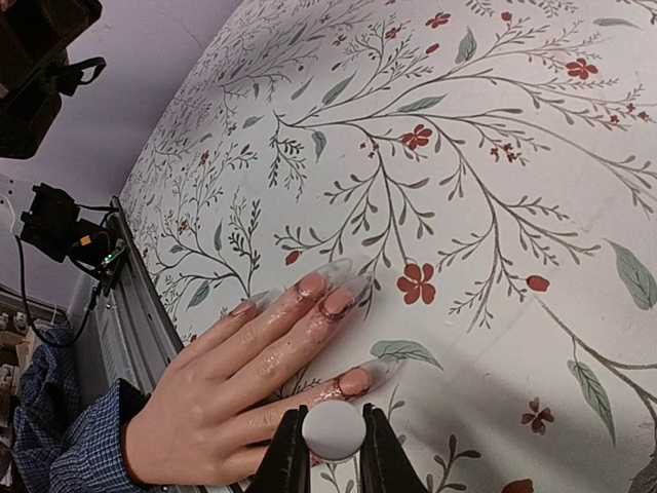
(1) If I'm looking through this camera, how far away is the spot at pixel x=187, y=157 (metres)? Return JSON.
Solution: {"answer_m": 0.374}
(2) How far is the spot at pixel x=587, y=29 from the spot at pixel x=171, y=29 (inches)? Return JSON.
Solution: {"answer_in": 28.9}
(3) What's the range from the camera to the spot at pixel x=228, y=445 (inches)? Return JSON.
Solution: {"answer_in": 5.6}
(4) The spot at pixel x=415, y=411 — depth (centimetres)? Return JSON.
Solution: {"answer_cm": 11.7}
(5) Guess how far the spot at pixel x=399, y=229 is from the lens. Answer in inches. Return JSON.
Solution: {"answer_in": 6.0}
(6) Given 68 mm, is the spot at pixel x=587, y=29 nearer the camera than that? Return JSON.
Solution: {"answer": false}
